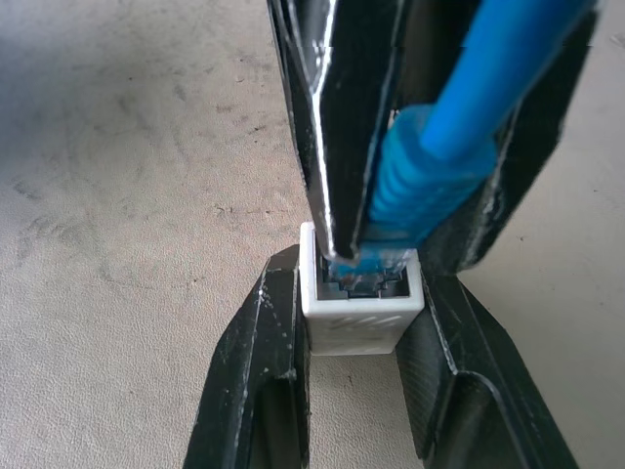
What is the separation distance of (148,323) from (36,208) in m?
0.056

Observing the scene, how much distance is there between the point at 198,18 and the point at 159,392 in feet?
0.487

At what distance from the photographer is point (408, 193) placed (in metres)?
0.050

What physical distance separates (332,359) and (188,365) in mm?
36

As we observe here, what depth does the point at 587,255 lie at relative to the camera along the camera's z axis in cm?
10.8

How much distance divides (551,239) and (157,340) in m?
0.112

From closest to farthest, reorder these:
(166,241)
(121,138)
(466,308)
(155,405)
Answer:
(466,308) < (155,405) < (166,241) < (121,138)

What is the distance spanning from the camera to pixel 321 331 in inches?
3.15

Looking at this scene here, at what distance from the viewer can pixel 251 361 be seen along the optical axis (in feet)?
0.210

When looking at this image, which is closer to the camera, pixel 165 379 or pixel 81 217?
pixel 165 379

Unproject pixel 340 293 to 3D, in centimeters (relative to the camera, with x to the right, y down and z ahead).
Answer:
(0.5, 1.1, 7.4)

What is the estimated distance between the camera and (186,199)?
0.390ft

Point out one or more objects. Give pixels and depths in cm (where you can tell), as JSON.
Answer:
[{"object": "clear plug", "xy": [369, 265]}, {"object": "white coupler", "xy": [359, 318], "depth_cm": 7.4}]

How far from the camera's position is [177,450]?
0.282 feet

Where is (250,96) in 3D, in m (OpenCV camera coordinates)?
(-0.023, -0.051, 0.140)

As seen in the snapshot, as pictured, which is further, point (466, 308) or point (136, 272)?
point (136, 272)

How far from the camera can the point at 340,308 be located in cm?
7.2

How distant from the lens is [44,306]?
0.103 meters
